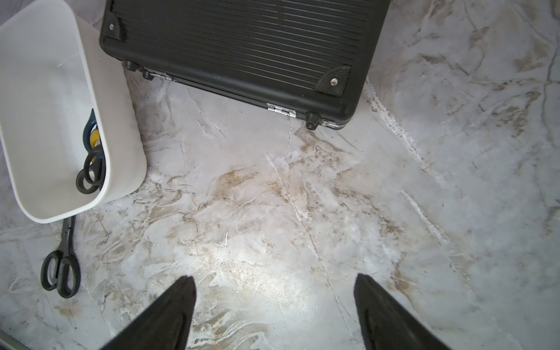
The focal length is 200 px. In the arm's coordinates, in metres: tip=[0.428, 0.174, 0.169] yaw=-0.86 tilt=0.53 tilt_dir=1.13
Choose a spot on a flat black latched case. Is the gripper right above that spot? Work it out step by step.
Flat black latched case: pixel (242, 45)
Going straight down, the gripper lands at: (305, 220)
Error right in the image ~ -0.055 m
Error up in the image ~ 0.167 m
Image right, in the arm's axes = (cos(yaw), sin(yaw)) = (cos(-0.86), sin(-0.86)) = (0.652, -0.758)
Image up, in the arm's axes = (-sin(yaw), cos(yaw)) = (0.758, 0.652)
Move = error right * image right + error up * image up = -0.055 * (0.652, -0.758) + 0.167 * (0.758, 0.652) = (0.091, 0.151) m
Target = tip + move = (0.428, 0.174) + (0.091, 0.151) = (0.519, 0.325) m
Length of the move = sqrt(0.091**2 + 0.151**2) = 0.176 m
Lined up (within 0.02 m)? 0.176 >= 0.02, so no
